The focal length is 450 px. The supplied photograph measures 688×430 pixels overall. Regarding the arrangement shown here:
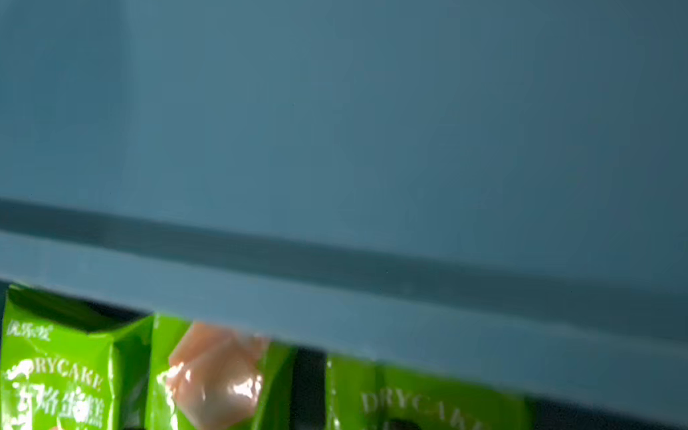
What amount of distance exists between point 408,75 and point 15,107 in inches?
2.29

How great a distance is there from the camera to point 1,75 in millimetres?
61

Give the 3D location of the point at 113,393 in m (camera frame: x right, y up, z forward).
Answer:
(-0.061, -0.044, 0.111)

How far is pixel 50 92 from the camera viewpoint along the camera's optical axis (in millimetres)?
60

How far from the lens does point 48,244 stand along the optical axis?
0.054 meters

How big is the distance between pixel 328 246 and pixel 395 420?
2.38 inches

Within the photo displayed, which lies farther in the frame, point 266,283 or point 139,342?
point 139,342

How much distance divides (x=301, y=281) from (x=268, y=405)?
68mm

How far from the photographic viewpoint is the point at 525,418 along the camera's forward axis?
0.102 meters

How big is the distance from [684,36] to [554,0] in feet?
0.038

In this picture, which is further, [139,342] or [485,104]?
[139,342]

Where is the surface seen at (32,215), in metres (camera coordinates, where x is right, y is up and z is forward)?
(-0.046, 0.000, 0.058)

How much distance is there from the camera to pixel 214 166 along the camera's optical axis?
0.055 metres

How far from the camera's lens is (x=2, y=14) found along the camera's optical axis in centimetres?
6.2

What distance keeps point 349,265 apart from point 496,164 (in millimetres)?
18

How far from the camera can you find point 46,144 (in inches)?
2.35

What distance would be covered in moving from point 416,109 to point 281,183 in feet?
0.057

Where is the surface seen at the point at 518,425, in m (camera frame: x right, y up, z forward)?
(0.034, -0.040, 0.101)

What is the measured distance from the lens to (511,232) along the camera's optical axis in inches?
1.93

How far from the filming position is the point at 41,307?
4.61 inches
